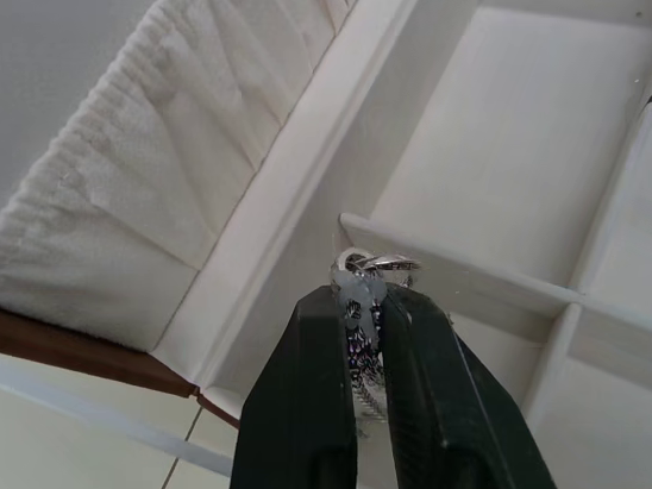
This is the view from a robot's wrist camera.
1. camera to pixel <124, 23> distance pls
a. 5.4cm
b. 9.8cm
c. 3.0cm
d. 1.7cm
b
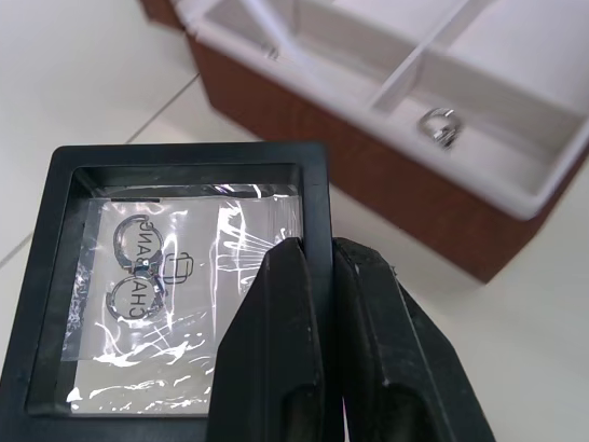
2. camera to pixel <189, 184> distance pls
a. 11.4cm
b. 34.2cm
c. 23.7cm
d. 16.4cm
a
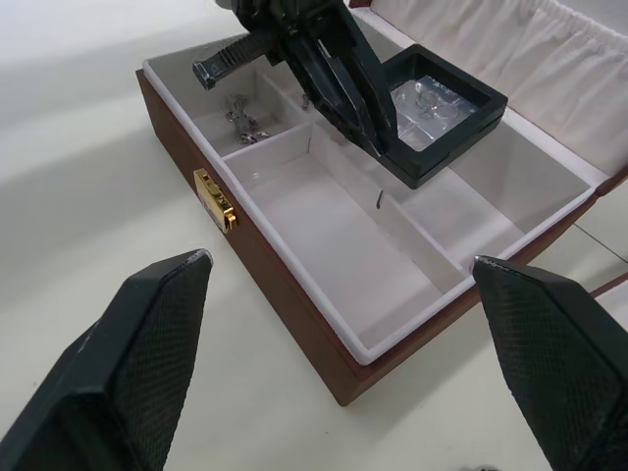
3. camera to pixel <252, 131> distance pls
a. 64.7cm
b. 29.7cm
b
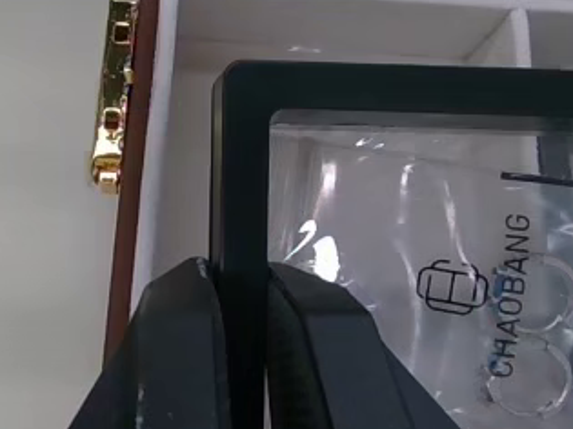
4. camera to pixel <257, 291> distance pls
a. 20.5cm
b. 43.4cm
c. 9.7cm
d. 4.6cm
c
